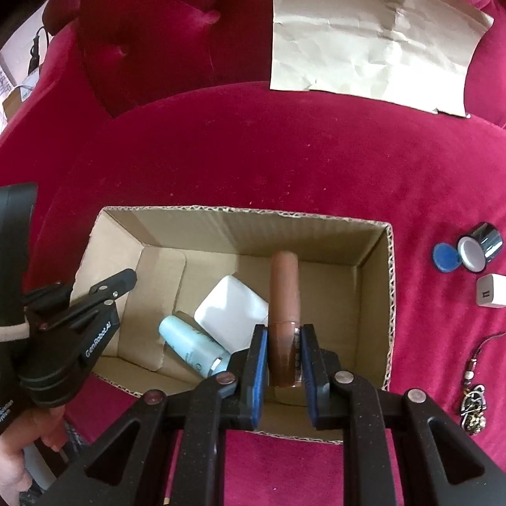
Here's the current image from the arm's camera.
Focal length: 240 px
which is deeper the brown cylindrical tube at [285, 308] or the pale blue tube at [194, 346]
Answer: pale blue tube
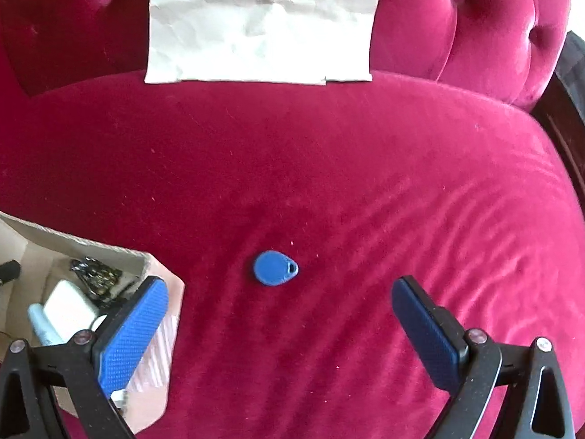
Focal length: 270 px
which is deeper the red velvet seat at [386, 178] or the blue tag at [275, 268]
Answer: red velvet seat
